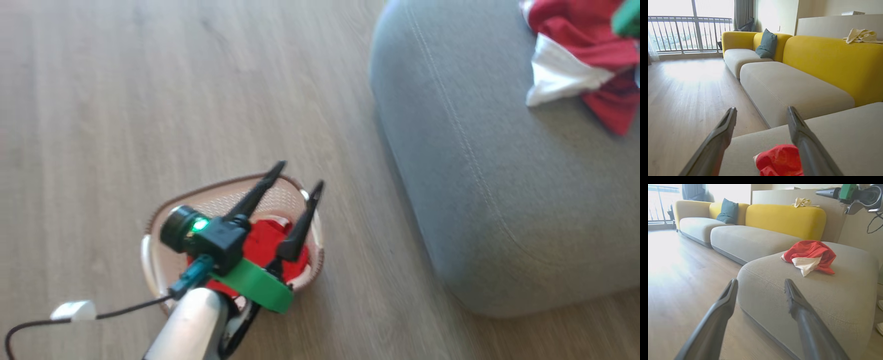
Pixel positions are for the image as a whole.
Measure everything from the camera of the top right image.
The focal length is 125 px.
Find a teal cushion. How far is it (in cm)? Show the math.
Pixel: (767, 44)
Endpoints: (762, 58), (774, 34)
Size in the image = √((774 − 762)² + (58 − 34)²) = 27 px
Real size ≈ 35.7 cm
Distance = focal length × real size ÷ size in the image = 125 × 35.7 ÷ 27 = 165.3 cm
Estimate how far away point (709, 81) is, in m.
1.823
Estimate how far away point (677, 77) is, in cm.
196.6
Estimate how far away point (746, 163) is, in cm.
36.9
